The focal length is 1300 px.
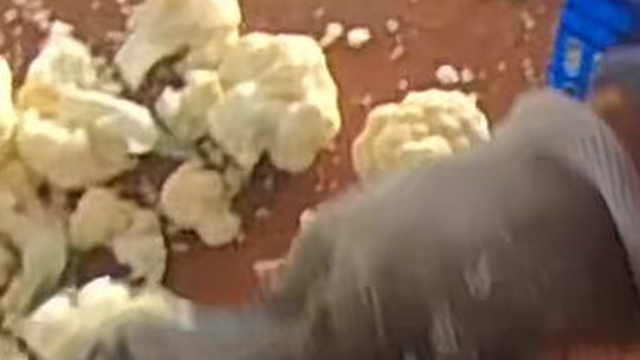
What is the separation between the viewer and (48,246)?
0.461 m

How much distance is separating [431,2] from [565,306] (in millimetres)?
223

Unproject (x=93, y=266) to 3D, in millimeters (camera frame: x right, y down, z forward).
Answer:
(-80, 31, 462)

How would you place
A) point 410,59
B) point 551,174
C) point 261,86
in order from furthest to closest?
point 410,59 > point 261,86 > point 551,174

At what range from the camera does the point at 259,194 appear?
477mm

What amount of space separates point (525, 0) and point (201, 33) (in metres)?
0.126

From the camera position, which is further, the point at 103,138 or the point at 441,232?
the point at 103,138

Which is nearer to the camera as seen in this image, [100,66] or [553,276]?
[553,276]

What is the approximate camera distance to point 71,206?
0.472 meters

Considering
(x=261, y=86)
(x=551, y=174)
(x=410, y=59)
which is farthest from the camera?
(x=410, y=59)

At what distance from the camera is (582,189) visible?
1.026 feet

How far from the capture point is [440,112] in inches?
17.07

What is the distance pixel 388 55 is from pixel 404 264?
0.199 meters

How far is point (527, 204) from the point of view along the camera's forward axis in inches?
12.27

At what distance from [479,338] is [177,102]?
197 millimetres

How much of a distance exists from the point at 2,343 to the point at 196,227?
0.077 metres

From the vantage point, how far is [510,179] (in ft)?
1.028

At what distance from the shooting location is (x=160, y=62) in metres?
0.497

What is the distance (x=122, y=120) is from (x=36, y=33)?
0.084 metres

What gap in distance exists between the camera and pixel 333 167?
47.9 cm

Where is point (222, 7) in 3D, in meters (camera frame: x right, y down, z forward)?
(-0.036, -0.064, 0.489)

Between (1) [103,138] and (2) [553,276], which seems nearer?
(2) [553,276]

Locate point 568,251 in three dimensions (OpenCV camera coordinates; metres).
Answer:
(0.060, 0.017, 0.313)
